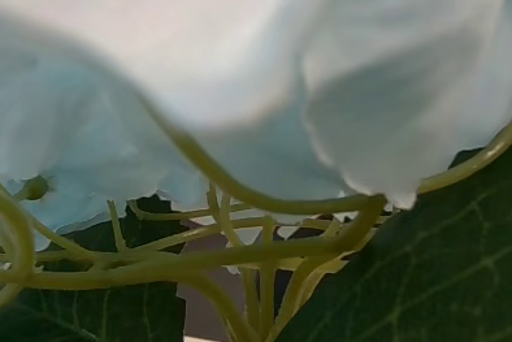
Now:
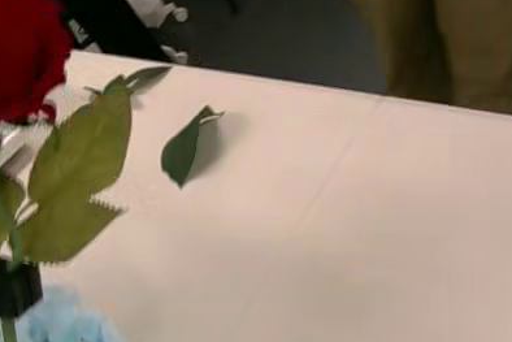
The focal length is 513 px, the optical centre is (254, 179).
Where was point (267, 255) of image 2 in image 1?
out of view
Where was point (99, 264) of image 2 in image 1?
out of view
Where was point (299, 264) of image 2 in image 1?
out of view
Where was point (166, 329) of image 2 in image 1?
out of view
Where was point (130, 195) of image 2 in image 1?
out of view
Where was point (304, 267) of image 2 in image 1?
out of view
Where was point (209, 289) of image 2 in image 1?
out of view
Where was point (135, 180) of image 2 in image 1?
out of view
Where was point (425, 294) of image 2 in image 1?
out of view
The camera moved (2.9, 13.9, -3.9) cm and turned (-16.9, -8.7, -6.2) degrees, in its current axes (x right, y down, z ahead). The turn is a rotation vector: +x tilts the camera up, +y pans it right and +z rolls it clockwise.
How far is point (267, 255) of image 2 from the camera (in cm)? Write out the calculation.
In image 1: out of view, so can't triangulate
Depth by eye ≈ 46.7 cm
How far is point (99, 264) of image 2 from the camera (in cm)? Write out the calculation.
In image 1: out of view, so can't triangulate
Depth by eye ≈ 53.7 cm
